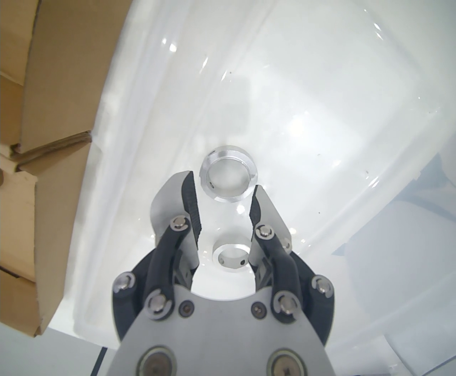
The width across the metal flanged bushing at (228, 174) works out to 50 mm.
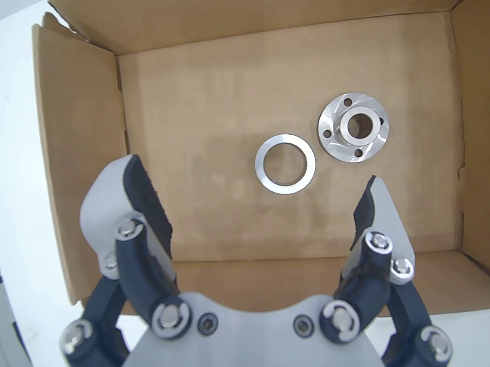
The width across the washer at (294, 141) works out to 48 mm.
